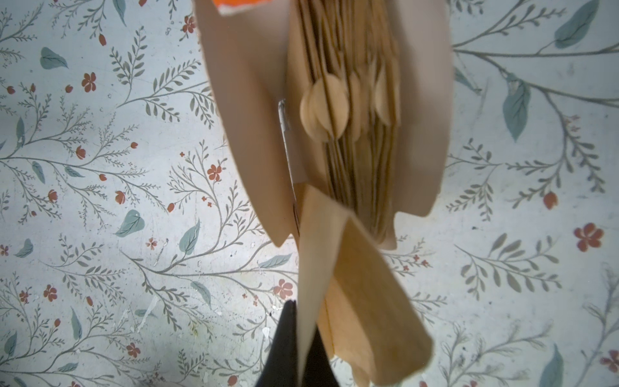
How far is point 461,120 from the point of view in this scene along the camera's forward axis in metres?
0.149

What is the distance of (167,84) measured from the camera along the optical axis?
0.603 feet

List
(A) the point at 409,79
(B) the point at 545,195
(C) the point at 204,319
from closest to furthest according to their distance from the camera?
(A) the point at 409,79 < (B) the point at 545,195 < (C) the point at 204,319

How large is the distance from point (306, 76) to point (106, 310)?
0.278 meters

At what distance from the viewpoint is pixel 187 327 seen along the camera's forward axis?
7.73 inches

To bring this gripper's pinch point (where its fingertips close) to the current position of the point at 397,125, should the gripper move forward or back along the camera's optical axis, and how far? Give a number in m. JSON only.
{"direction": "back", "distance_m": 0.027}

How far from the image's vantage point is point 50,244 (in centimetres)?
21.7

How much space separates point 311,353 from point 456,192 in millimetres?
145

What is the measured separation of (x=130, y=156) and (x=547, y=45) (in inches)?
12.57

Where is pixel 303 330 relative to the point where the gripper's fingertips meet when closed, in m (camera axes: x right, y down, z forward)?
(0.003, -0.007, -0.023)

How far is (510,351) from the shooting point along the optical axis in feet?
0.500

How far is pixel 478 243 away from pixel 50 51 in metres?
0.393

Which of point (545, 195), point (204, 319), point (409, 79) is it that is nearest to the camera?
point (409, 79)

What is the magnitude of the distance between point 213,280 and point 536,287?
240 mm

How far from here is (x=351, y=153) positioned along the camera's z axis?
7.6 centimetres

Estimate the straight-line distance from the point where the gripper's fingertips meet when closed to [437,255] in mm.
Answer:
119

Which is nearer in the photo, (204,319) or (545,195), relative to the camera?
(545,195)

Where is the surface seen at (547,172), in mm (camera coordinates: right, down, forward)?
(163, -10, 142)

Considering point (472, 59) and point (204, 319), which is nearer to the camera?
point (472, 59)

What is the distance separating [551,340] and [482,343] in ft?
0.136

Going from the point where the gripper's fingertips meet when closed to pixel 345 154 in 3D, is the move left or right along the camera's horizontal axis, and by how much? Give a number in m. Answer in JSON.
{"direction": "right", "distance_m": 0.017}

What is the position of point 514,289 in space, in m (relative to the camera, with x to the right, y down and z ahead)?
(0.149, 0.065, 0.150)

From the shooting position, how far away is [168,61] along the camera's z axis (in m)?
0.182

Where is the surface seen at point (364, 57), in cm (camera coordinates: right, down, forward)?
(1.9, -3.5, 6.1)

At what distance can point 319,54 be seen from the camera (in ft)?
0.211

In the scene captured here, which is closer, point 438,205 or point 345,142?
point 345,142

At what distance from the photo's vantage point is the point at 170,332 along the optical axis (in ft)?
0.656
